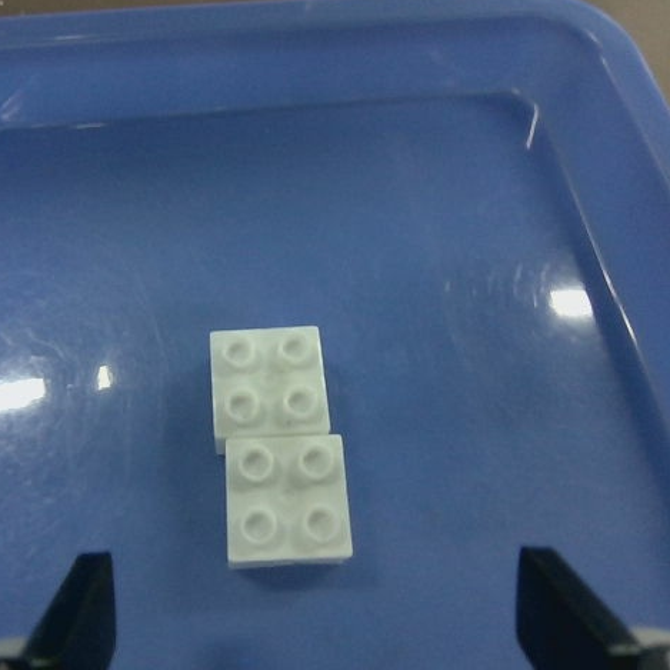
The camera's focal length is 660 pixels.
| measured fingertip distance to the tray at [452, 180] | 15.0 centimeters |
